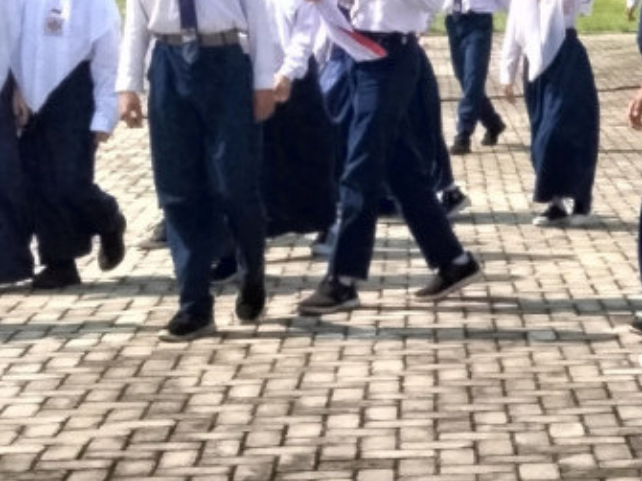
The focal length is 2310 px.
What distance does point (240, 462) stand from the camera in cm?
670

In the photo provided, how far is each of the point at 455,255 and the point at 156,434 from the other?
2.74 m

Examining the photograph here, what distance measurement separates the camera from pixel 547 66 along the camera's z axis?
42.4 feet

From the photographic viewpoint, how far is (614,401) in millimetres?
7505

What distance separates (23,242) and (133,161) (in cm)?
624

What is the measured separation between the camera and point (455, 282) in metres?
9.62

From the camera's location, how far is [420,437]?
7.00m

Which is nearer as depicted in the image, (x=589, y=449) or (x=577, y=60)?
(x=589, y=449)

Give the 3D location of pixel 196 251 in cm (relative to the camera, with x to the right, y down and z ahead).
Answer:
(-48, 4, 887)

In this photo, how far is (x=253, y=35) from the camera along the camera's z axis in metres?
8.81

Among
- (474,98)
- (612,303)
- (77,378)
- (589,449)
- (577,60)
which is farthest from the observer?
(474,98)

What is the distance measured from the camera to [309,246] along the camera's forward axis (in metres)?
11.7

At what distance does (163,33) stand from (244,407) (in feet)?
6.20

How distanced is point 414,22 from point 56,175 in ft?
6.92

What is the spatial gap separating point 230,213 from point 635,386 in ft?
6.15

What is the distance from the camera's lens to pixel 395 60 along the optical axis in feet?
30.1

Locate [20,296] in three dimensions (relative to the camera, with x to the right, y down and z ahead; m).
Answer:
(-1.33, 0.25, 10.20)

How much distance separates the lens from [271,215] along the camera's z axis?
11.3 m

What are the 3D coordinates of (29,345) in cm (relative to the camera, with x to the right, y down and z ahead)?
(-111, 40, 882)

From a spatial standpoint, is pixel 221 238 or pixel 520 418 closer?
pixel 520 418

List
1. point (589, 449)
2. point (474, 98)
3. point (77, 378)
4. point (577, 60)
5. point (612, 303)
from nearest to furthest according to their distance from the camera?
point (589, 449) < point (77, 378) < point (612, 303) < point (577, 60) < point (474, 98)

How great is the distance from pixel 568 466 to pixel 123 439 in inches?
54.8
